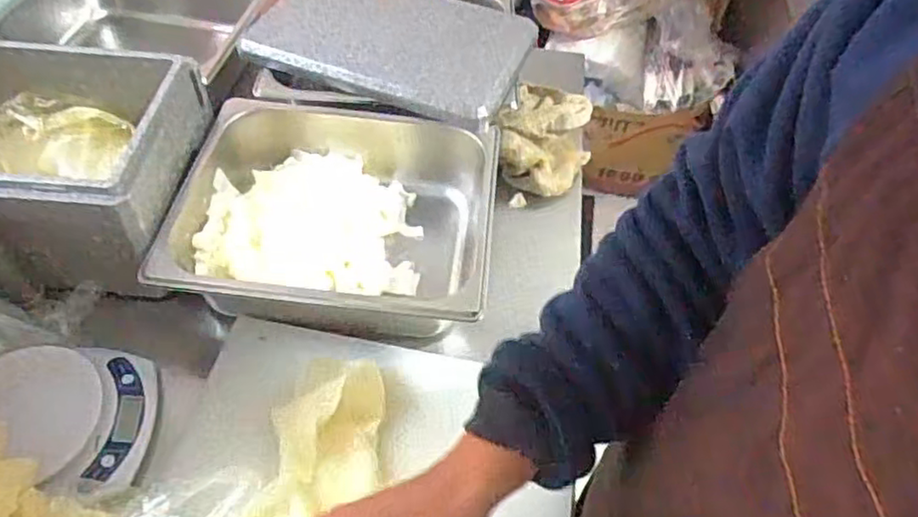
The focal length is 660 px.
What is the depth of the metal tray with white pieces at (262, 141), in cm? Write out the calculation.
Endpoints: (171, 205), (491, 249)
Actual span ≈ 36.3 cm
Apparent span = √((491 - 171)² + (249 - 205)²) = 323 px
Depth = focal length × actual span / apparent span = 660 × 36.3 / 323 = 74.2 cm
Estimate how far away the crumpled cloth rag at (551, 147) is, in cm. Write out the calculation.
Endpoints: (545, 87), (545, 198)
Actual span ≈ 14.9 cm
Apparent span = 198 - 87 = 111 px
Depth = focal length × actual span / apparent span = 660 × 14.9 / 111 = 88.6 cm
